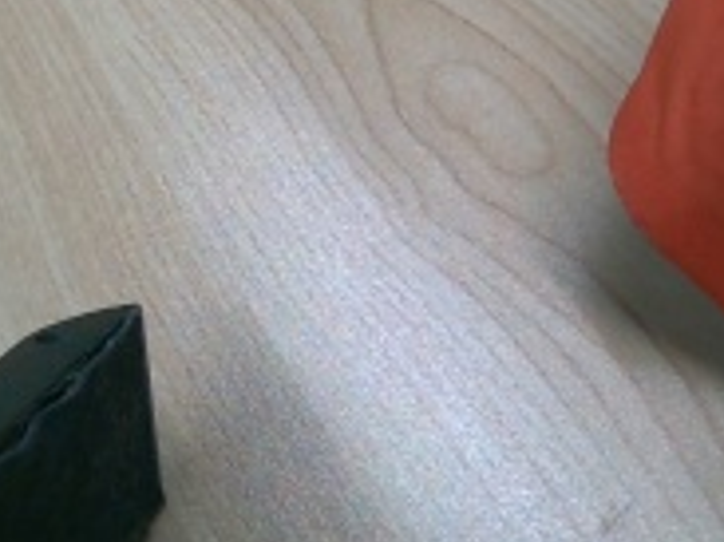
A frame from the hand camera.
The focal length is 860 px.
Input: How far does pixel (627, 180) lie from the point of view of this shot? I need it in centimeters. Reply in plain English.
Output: The range from the camera to pixel (627, 180) is 9.6 cm.
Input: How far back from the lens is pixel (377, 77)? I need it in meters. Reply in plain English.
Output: From the viewpoint of this photo, pixel (377, 77) is 0.130 m away.
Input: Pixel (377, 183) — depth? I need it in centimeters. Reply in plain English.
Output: The camera sees pixel (377, 183) at a depth of 12.0 cm.
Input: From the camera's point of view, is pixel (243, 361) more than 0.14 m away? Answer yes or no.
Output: no
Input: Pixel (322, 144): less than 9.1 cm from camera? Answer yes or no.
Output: no
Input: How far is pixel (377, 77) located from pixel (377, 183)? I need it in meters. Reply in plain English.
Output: The 3D distance between pixel (377, 77) and pixel (377, 183) comes to 0.020 m.
